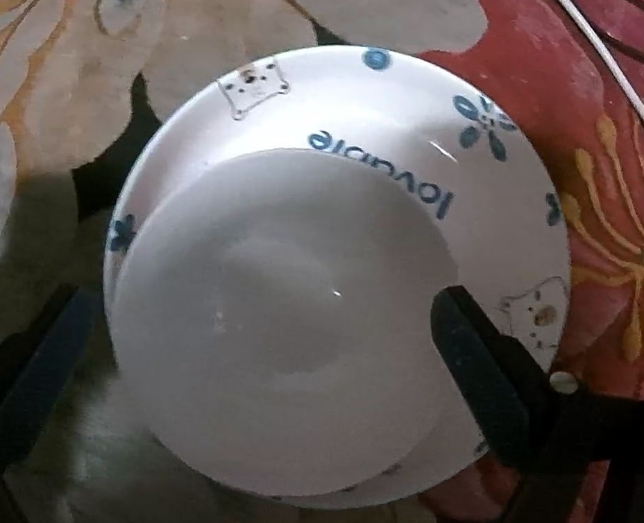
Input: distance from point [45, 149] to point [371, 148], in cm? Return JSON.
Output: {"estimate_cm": 20.3}
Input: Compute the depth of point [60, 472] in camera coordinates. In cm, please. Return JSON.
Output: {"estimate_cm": 20.8}
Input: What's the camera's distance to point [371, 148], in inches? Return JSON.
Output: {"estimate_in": 7.4}
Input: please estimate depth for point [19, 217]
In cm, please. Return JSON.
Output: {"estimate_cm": 22.2}
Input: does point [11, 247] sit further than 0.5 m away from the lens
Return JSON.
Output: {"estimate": false}
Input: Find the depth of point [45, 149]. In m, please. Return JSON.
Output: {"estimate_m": 0.224}
